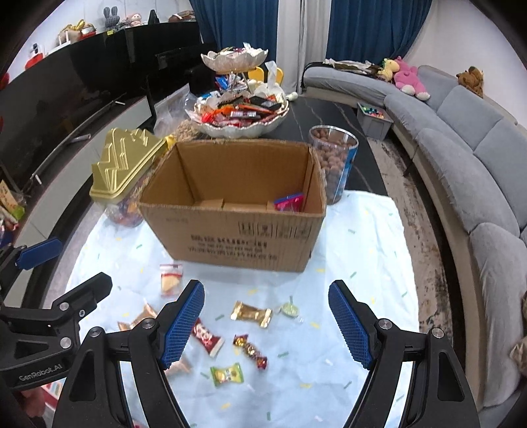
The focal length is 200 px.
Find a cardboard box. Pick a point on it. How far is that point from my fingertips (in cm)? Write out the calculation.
Where the fingertips would meet: at (268, 282), depth ≈ 12.9 cm
Cardboard box: at (207, 200), depth ≈ 41.1 cm
Ahead = object depth - fingertip depth = 41.1 - 12.9 = 28.2 cm
Right of the fingertips ≈ -12.4 cm
Down from the fingertips ≈ -9.2 cm
Total distance = sqrt(ahead^2 + right^2 + down^2) = sqrt(28.2^2 + (-12.4)^2 + (-9.2)^2) = 32.2 cm
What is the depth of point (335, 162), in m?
0.340
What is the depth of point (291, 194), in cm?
37.9
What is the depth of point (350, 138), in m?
0.357
